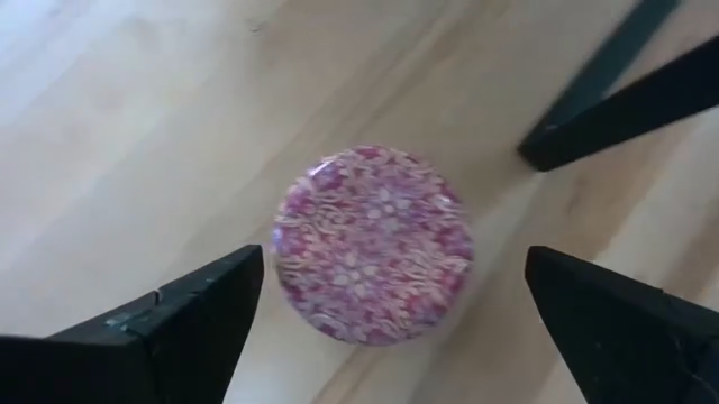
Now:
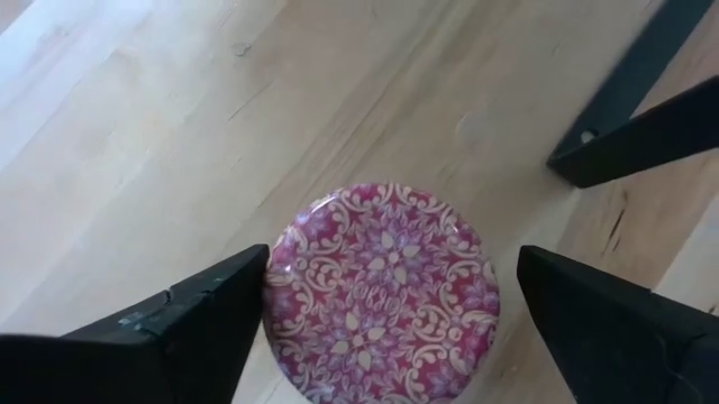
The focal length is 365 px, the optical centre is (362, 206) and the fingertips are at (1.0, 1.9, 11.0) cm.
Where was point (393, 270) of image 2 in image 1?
[387, 219]
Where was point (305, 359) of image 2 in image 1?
[309, 289]
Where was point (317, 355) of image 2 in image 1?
[320, 285]
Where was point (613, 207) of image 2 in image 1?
[569, 190]
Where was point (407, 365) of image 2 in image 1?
[395, 296]
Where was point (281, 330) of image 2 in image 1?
[289, 263]
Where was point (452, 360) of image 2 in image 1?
[432, 294]
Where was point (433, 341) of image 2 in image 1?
[417, 278]
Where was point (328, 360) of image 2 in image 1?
[330, 290]
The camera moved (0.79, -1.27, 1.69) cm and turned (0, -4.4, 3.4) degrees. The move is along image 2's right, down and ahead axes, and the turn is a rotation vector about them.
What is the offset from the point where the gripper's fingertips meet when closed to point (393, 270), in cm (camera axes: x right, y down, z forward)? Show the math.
Match in image 1: (387, 219)
Lens distortion: small
With the camera's turn undone = (387, 219) rotated by (0, 4.4, -3.4) degrees = (416, 217)
Parallax in y = 217 - 270 = -53 px
Pixels from centre = 217 - 206 = 11 px
Depth = (focal length * move down - pixels from centre * move ahead) / parallax = (365 * (-1.27) - 11 * 1.69) / (-53) = (-463.55 - 18.59) / (-53) = -482.14 / (-53) = 9.1 cm
Right of the camera = (x - centre x) * depth / focal length = (393 - 362) * 9.1 / 365 = 0.8 cm
Down from the camera = (y - centre y) * depth / focal length = (270 - 206) * 9.1 / 365 = 1.6 cm
From the fingertips = (right, down, depth) - fingertips = (0.8, 1.6, 9.1) - (1.0, 1.9, 11.0) = (-0.2, -0.3, -1.9) cm
Would closing now pinch that exact spot? yes
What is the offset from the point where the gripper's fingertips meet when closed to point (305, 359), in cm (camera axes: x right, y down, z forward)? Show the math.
Match in image 1: (309, 289)
Lens distortion: small
With the camera's turn undone = (309, 289) rotated by (0, 4.4, -3.4) degrees = (342, 291)
Parallax in y = 291 - 359 = -68 px
Pixels from centre = 291 - 206 = 85 px
Depth = (focal length * move down - pixels from centre * move ahead) / parallax = (365 * (-1.27) - 85 * 1.69) / (-68) = (-463.55 - 143.65) / (-68) = -607.2 / (-68) = 8.9 cm
Right of the camera = (x - centre x) * depth / focal length = (305 - 362) * 8.9 / 365 = -1.4 cm
Down from the camera = (y - centre y) * depth / focal length = (359 - 206) * 8.9 / 365 = 3.7 cm
From the fingertips = (right, down, depth) - fingertips = (-1.4, 3.7, 8.9) - (1.0, 1.9, 11.0) = (-2.4, 1.8, -2.1) cm
Would closing now pinch that exact spot? maybe
